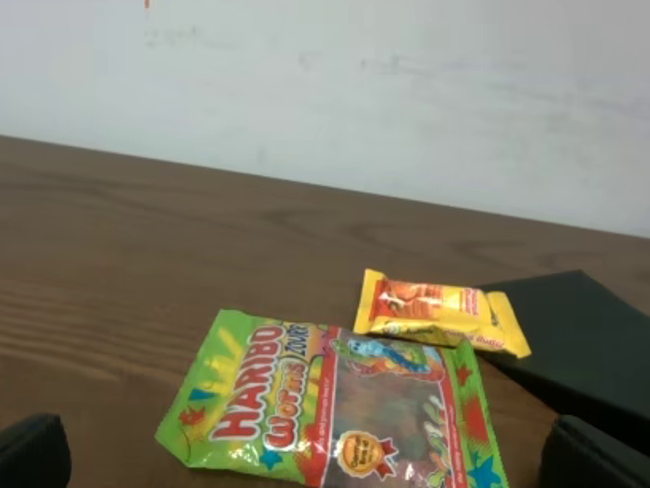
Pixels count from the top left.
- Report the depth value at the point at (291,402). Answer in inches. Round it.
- The depth is 12 in.
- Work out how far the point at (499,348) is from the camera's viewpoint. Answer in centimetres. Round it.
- It's roughly 37 cm from the lens.
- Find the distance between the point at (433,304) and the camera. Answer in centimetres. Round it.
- Close to 39 cm.
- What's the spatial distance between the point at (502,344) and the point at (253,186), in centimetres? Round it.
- 33 cm
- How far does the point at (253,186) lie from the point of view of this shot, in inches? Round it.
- It's about 23 in away.
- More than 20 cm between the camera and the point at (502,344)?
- Yes
